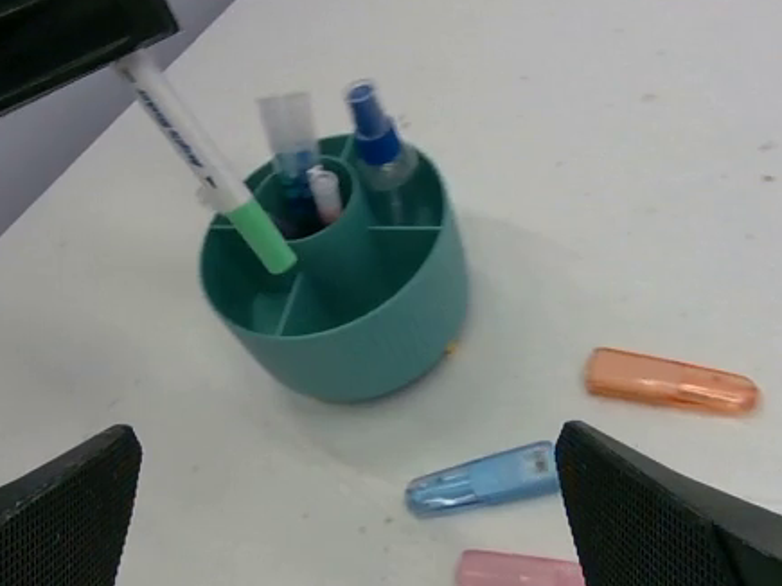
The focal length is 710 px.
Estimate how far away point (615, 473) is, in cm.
11.6
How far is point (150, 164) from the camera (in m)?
0.645
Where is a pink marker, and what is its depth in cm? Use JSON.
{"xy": [509, 583], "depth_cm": 34.1}
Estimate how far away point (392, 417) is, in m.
0.425
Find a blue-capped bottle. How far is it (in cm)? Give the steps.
Location: (385, 160)
Edge pixels: (369, 82), (402, 224)
Size in pixels = √((402 − 369)² + (224 − 82)²) = 146 px
Physical size ≈ 7.9 cm
Distance from the camera = focal length × physical size / size in pixels = 710 × 7.9 / 146 = 38.4 cm
